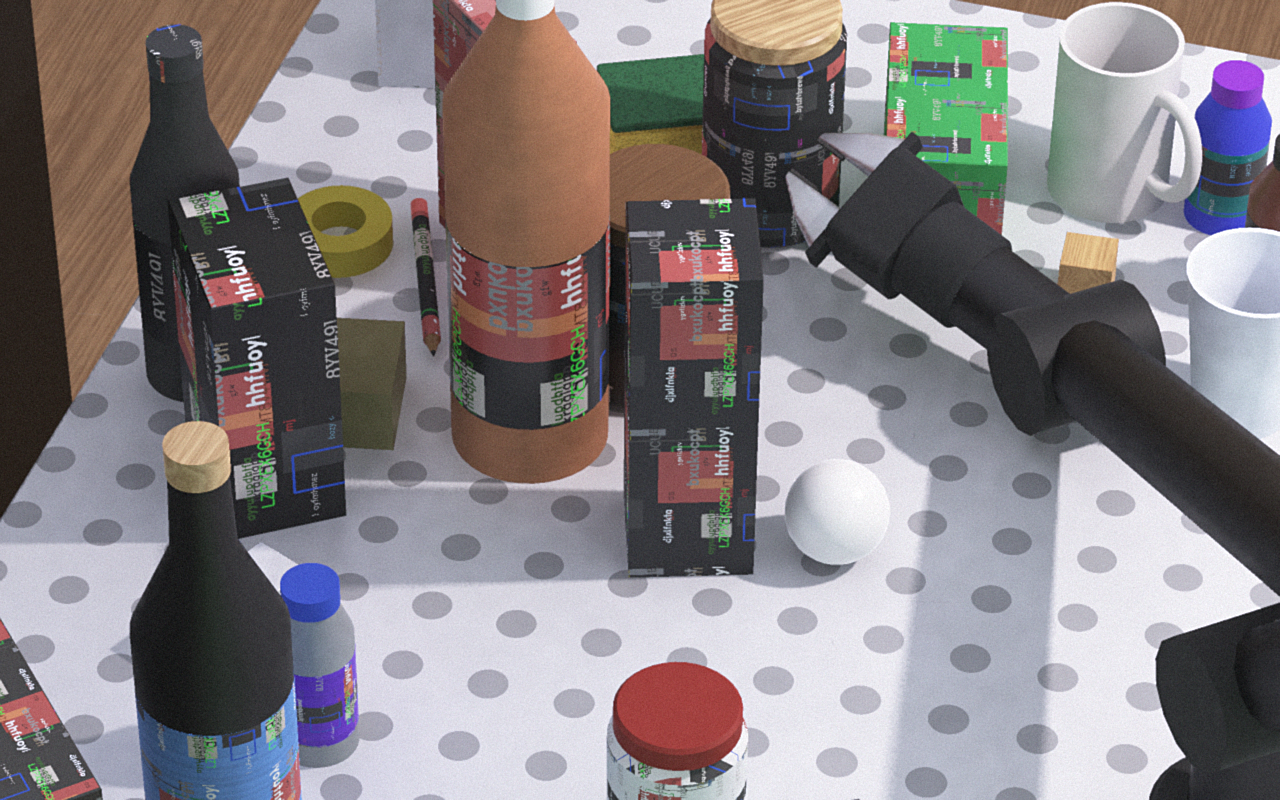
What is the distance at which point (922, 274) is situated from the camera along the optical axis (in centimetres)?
242.9

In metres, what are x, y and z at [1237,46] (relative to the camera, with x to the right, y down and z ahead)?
(0.565, -0.334, 4.127)

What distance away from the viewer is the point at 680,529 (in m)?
2.331

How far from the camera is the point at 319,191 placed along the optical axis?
2573mm

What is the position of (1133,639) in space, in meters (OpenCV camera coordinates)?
(0.263, 0.127, 2.321)

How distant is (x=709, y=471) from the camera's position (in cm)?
230.4

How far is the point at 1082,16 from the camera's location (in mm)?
2564

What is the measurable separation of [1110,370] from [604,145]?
0.293 m

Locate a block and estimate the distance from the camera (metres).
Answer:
(371, 381), 2.411 metres

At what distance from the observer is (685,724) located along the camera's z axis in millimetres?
2089

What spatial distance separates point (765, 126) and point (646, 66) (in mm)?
160

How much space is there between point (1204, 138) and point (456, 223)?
486 mm

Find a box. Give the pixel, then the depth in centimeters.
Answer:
(261, 350), 229.2 centimeters

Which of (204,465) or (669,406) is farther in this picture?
(669,406)

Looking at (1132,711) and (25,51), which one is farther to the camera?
(25,51)

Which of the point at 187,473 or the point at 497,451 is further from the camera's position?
the point at 497,451

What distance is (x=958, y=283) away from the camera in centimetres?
242.0

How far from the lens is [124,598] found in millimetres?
2339

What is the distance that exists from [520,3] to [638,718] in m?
0.386
